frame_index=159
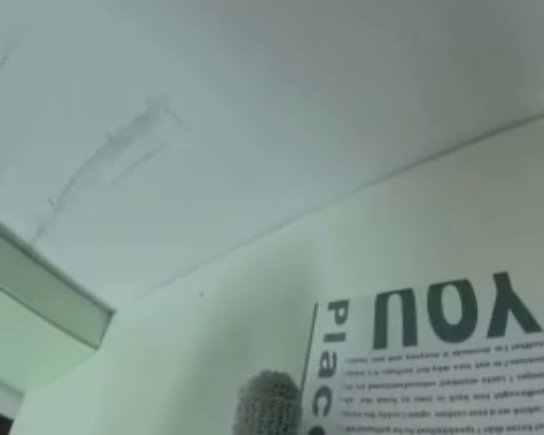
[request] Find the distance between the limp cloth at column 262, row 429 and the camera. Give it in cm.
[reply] About 8 centimeters.
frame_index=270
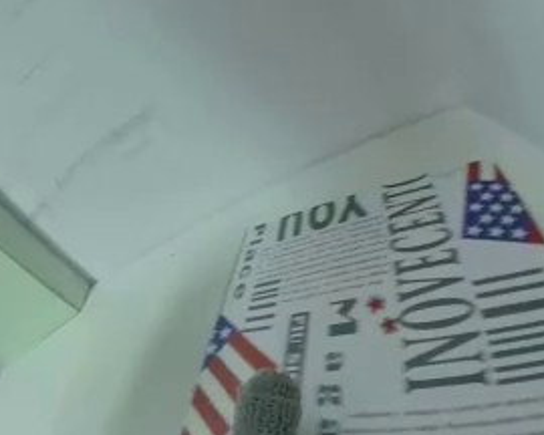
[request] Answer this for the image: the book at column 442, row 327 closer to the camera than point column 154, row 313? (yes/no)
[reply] Yes.
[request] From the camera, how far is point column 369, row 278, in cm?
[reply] About 14 centimeters.
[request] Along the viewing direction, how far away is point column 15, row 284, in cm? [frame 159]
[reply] About 28 centimeters.
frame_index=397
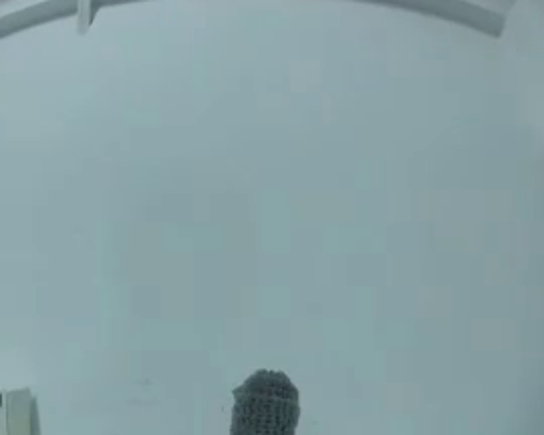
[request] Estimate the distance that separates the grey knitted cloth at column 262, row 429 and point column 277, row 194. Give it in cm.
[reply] About 49 centimeters.
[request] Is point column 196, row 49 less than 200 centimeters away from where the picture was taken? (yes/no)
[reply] Yes.
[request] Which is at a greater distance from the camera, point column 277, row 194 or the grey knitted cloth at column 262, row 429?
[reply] Point column 277, row 194.
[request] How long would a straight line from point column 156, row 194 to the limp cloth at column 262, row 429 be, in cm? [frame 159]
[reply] About 23 centimeters.
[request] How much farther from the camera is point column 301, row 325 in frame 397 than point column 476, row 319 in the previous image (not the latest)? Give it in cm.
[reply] 35 centimeters.
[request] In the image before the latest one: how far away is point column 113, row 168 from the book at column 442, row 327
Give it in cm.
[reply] About 36 centimeters.
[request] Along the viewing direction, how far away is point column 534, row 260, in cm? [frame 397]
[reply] About 53 centimeters.
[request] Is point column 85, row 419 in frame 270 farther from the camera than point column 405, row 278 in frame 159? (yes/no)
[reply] Yes.
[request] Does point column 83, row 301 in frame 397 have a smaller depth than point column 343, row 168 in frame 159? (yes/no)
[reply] No.
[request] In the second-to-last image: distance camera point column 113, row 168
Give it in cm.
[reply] About 34 centimeters.
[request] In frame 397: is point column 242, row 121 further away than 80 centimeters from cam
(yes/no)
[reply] No.
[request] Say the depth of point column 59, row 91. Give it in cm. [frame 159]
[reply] About 21 centimeters.
